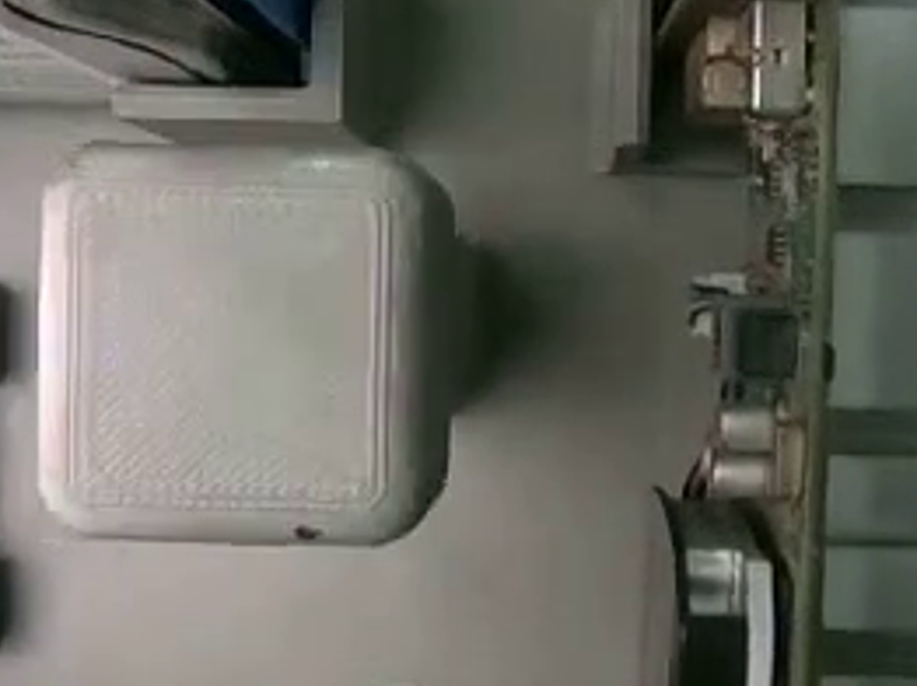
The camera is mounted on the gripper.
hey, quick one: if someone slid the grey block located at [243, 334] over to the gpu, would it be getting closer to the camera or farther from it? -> Farther
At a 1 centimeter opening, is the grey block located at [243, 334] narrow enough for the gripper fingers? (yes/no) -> No
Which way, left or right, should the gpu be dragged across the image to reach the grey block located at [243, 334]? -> Left
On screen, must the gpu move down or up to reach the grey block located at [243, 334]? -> Up
